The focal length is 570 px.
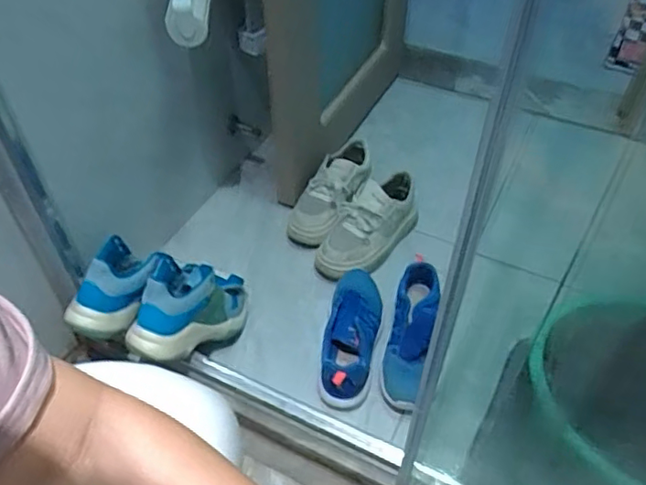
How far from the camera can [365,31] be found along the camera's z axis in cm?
121.5

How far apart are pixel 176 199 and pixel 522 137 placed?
0.90m

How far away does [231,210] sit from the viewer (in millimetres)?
1277

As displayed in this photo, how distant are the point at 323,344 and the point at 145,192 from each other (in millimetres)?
529

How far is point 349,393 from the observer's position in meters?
0.93

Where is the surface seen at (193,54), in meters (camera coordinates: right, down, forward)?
(-0.268, -0.389, 1.185)

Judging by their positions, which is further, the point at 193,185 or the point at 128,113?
the point at 193,185

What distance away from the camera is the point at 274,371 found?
99.4 cm

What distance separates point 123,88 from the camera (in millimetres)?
943

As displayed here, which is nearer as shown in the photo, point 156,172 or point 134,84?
point 134,84

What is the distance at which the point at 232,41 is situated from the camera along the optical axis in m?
1.20

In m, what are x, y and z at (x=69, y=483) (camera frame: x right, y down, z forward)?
(-0.136, 0.129, 0.307)

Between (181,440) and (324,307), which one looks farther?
(324,307)

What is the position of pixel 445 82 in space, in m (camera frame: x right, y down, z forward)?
(0.363, -0.475, 1.704)

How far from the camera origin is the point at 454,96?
1.68 meters

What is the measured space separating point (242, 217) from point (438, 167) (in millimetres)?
547

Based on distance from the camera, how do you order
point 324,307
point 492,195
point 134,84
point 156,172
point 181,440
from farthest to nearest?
point 492,195, point 156,172, point 324,307, point 134,84, point 181,440

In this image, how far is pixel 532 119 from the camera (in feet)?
5.07

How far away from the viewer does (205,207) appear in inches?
50.53

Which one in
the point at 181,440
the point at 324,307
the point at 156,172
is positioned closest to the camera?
the point at 181,440

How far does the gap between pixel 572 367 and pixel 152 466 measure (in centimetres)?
82.7

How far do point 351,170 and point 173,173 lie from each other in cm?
39.4

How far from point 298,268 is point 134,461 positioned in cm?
85.6
